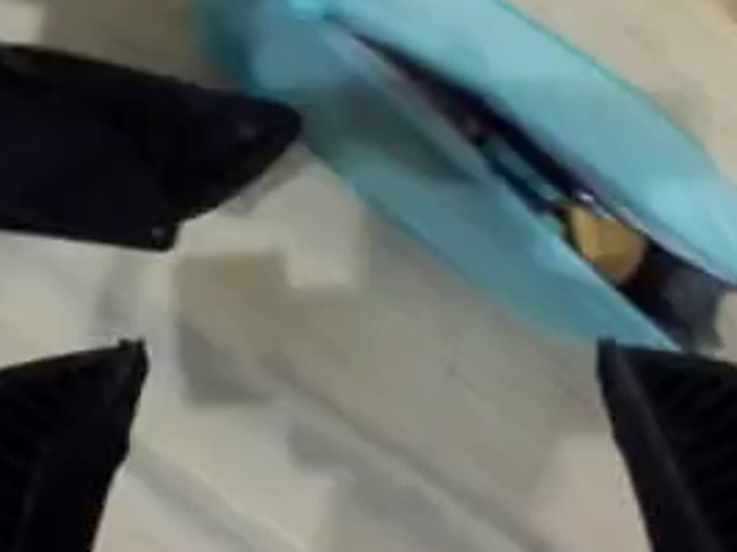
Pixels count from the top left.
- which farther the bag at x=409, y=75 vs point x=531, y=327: point x=531, y=327
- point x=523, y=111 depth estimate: 30.7 centimetres
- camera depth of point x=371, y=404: 42.2 centimetres
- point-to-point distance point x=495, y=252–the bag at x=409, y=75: 7.5 centimetres
